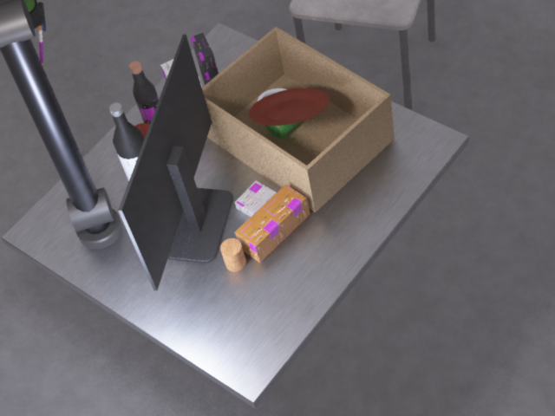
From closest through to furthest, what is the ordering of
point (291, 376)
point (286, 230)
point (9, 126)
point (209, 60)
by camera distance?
point (286, 230) < point (209, 60) < point (291, 376) < point (9, 126)

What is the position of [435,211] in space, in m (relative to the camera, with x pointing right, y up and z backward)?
(0.545, -0.010, -3.679)

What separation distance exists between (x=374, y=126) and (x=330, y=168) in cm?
16.1

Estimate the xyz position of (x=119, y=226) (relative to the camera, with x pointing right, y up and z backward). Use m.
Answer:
(-0.397, -0.047, -2.682)

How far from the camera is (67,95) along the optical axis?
426.8cm

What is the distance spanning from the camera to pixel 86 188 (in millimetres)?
2549

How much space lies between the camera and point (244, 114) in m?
2.879

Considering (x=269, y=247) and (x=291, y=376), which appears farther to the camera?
(x=291, y=376)

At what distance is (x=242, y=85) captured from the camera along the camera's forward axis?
2834 millimetres

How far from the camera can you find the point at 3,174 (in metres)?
4.067

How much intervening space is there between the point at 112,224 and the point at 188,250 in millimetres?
213

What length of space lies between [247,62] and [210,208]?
15.96 inches

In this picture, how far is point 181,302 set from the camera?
8.385ft

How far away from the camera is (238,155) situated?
2.776 metres

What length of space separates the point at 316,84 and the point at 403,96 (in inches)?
48.01

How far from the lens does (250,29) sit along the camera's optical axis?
14.250ft

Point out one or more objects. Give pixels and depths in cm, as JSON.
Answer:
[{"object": "plate", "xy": [289, 107], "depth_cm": 270.6}]

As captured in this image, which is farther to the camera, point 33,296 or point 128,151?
point 33,296
